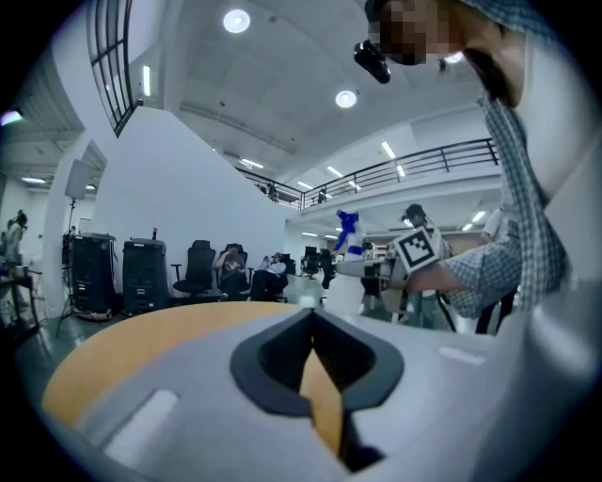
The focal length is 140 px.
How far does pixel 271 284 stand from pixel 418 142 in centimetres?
420.5

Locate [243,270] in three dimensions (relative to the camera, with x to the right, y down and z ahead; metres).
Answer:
(-0.947, 0.493, 2.079)

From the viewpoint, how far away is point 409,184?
7.438 ft

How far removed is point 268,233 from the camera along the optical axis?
2.764 metres

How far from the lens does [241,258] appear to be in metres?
2.167

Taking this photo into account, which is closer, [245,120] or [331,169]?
[245,120]

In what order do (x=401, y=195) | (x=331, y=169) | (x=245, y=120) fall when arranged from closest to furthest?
(x=401, y=195), (x=245, y=120), (x=331, y=169)

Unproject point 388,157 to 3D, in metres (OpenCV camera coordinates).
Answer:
(2.707, -2.628, 3.817)

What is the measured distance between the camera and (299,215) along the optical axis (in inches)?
177.18

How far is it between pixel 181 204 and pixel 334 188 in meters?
3.881

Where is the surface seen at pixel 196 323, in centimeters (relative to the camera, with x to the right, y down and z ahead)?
(-35.3, 27.6, 35.7)

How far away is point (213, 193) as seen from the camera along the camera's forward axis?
2.074m

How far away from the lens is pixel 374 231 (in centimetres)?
444.7

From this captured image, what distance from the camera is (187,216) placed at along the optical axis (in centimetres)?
177.6

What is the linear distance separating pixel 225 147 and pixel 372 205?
5380mm

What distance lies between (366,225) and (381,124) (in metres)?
2.881

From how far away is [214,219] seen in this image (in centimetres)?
207.7

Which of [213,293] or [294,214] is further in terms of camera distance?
[294,214]

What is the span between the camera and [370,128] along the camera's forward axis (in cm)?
287.5

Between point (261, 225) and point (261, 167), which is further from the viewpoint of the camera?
point (261, 167)

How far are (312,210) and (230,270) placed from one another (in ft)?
9.515

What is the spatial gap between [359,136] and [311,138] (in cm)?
162.3

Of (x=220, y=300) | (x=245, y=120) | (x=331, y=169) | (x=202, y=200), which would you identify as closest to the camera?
(x=220, y=300)
